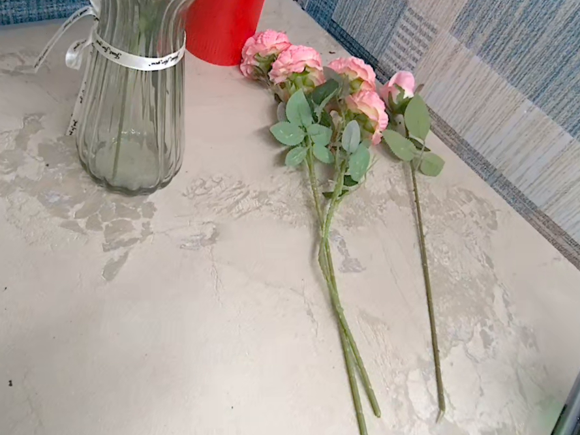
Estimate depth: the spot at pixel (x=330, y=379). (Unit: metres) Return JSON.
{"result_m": 0.39}
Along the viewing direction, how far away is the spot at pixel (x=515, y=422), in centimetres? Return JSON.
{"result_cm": 43}
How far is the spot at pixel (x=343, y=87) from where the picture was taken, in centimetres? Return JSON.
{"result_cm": 58}
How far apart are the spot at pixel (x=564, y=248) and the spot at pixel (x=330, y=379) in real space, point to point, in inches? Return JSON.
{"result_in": 18}
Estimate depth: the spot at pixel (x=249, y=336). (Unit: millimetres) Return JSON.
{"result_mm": 391}
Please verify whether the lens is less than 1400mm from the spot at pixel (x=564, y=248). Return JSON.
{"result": true}
